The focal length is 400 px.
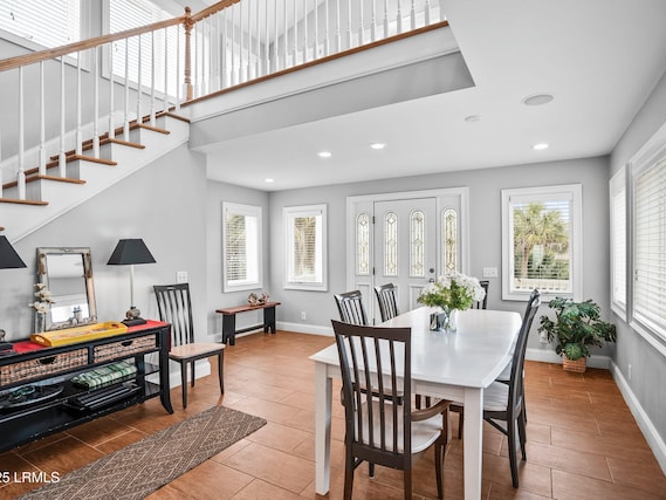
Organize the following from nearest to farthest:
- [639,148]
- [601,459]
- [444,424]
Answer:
[444,424] → [601,459] → [639,148]

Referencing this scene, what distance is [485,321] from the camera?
3.12m

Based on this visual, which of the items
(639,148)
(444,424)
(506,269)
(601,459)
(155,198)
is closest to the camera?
(444,424)

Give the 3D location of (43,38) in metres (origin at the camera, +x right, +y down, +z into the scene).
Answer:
(-2.81, -2.06, 3.93)

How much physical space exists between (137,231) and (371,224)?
3204 mm

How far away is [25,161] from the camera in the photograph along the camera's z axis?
11.7 feet

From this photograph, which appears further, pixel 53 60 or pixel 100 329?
pixel 53 60

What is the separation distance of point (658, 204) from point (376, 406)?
7.52 ft

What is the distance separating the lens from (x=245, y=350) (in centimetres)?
532

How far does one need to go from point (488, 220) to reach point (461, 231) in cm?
36

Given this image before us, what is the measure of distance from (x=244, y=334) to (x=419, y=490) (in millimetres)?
4481

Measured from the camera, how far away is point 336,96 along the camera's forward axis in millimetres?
3102

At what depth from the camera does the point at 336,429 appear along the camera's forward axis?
2.94 meters

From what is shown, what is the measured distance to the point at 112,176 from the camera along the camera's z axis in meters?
3.47

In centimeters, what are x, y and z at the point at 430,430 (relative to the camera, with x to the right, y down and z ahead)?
(48, 89, 194)

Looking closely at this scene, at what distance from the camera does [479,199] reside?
504cm

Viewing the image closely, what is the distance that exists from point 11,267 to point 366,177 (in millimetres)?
4127

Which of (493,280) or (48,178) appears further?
(493,280)

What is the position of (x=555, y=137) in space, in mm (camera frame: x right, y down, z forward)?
(2086, -1054, 3670)

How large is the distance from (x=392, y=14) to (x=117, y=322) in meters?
5.56

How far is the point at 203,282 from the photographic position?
433cm

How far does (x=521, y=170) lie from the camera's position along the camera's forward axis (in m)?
4.79

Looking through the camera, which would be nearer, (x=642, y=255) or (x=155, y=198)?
(x=642, y=255)
